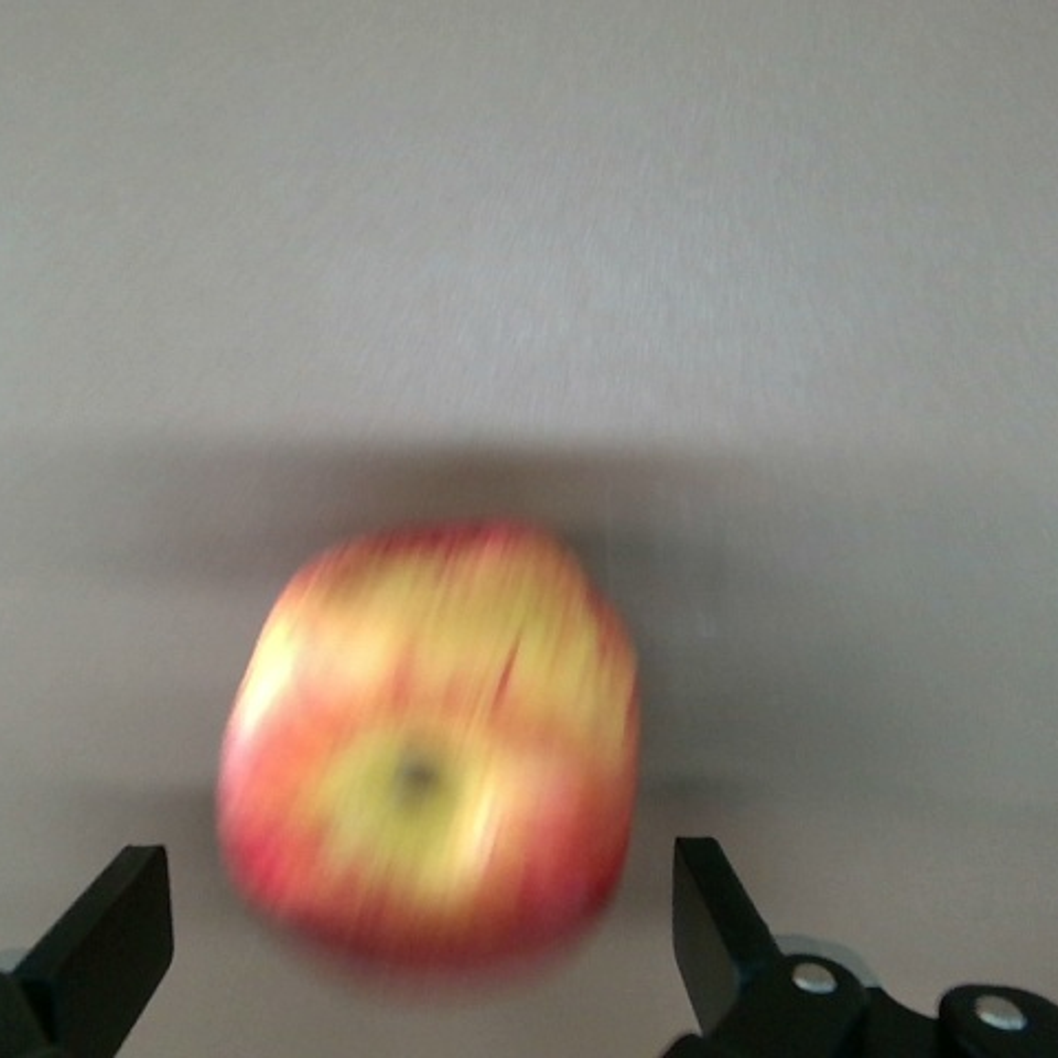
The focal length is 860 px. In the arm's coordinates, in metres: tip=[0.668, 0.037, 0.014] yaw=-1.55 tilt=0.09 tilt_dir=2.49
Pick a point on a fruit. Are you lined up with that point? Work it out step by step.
Fruit: pixel (424, 746)
Spot straight below the gripper: (427, 861)
Gap right in the picture ≈ 0.005 m
Gap up in the picture ≈ 0.039 m
Picture right, in the arm's axes = (cos(yaw), sin(yaw)) = (cos(-1.55), sin(-1.55)) = (0.021, -1.000)
Picture up, in the arm's axes = (-sin(yaw), cos(yaw)) = (1.000, 0.021)
Move = gap right × picture right + gap up × picture up = 0.005 × (0.021, -1.000) + 0.039 × (1.000, 0.021) = (0.039, -0.004) m
Target = tip + move = (0.668, 0.037) + (0.039, -0.004) = (0.707, 0.033) m
Distance to move = √(0.039² + (-0.004)²) = 0.039 m
Lined up (within 0.02 m)? 0.039 ≥ 0.02, so no
